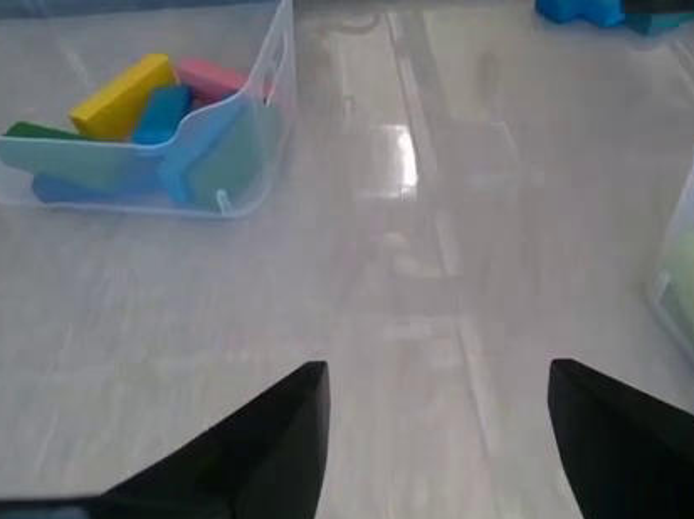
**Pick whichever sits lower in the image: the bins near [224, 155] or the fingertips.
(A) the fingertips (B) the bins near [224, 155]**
(A)

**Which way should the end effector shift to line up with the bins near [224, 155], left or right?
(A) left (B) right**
(A)

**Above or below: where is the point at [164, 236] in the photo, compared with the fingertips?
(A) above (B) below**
(A)

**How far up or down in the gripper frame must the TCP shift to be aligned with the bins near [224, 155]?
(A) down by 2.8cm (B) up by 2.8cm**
(B)

